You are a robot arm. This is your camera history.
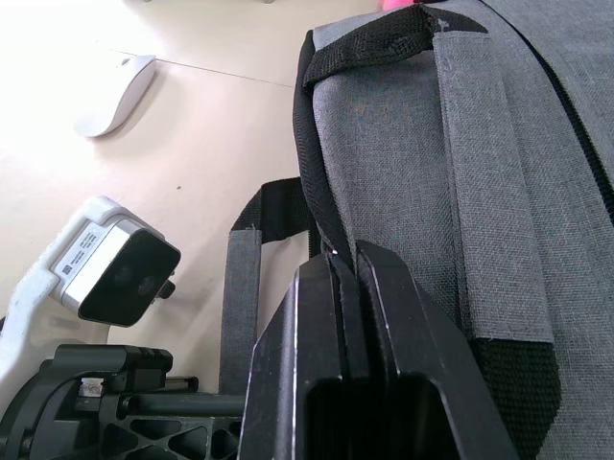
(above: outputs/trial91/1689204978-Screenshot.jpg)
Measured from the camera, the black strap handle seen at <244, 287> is 167mm away.
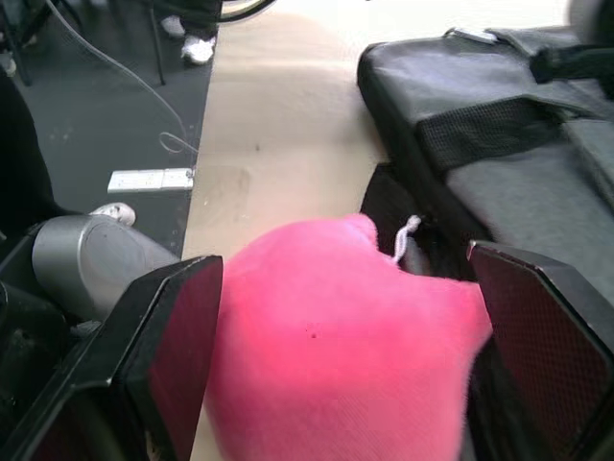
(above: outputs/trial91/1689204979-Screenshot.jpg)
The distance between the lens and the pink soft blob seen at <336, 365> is 85mm.
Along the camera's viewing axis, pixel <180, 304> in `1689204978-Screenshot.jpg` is 227mm out.
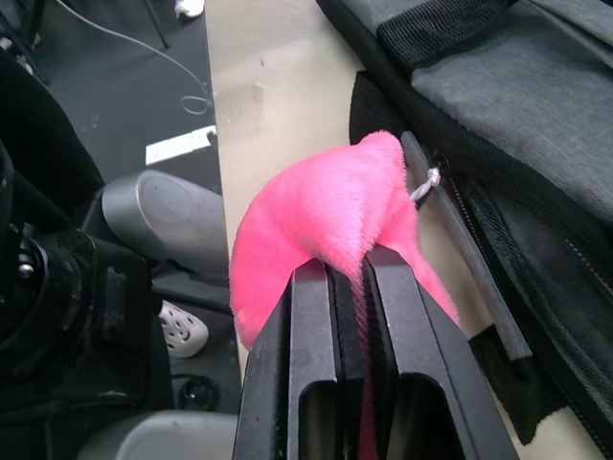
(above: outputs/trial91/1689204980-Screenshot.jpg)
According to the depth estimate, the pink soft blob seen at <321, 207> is 91mm from the camera.
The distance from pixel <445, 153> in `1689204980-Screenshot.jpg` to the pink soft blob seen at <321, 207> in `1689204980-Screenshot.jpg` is 90mm.
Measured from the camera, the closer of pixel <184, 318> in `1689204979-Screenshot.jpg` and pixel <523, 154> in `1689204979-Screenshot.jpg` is pixel <184, 318> in `1689204979-Screenshot.jpg`.
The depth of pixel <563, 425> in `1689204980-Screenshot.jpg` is 130mm.
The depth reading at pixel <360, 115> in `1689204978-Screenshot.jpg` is 124mm.
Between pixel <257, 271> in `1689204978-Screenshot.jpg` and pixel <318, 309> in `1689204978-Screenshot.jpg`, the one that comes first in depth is pixel <318, 309> in `1689204978-Screenshot.jpg`.
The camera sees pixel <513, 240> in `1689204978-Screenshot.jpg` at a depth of 90mm.
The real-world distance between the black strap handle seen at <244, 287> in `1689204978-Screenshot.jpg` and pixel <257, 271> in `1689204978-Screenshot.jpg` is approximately 9mm.
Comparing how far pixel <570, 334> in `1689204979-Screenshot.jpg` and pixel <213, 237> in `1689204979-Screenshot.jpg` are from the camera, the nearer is pixel <570, 334> in `1689204979-Screenshot.jpg`.
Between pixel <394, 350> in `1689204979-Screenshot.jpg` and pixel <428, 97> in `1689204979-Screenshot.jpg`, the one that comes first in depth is pixel <394, 350> in `1689204979-Screenshot.jpg`.
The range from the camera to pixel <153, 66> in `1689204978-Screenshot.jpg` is 350mm.
